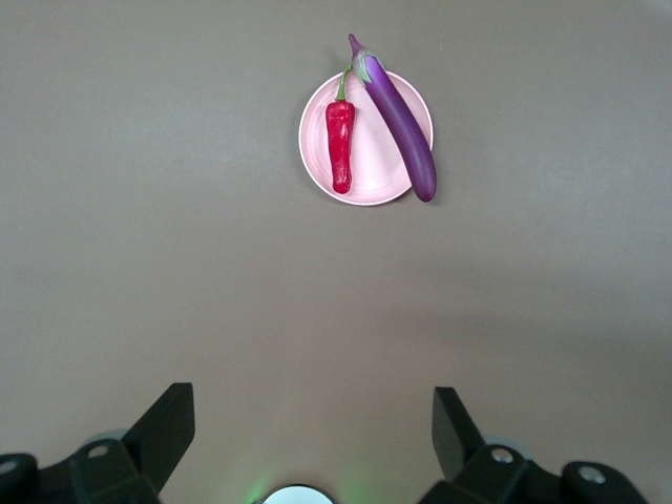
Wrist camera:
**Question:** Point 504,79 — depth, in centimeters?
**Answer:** 60.7cm

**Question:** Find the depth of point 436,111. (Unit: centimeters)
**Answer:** 61.7cm

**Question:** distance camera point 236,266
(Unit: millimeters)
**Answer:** 661mm

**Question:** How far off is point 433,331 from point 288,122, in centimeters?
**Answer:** 40.4cm

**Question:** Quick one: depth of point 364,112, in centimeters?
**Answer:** 61.5cm

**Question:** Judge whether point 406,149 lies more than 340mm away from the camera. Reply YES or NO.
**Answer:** YES

